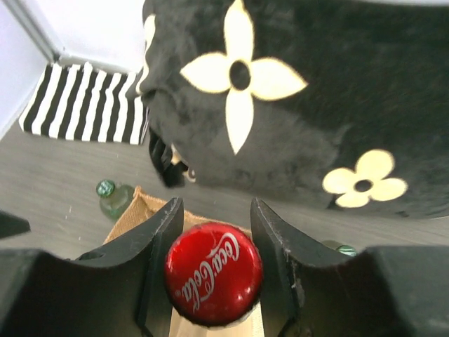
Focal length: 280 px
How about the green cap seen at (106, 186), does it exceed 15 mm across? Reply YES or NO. YES.
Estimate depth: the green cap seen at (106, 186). 395 mm.
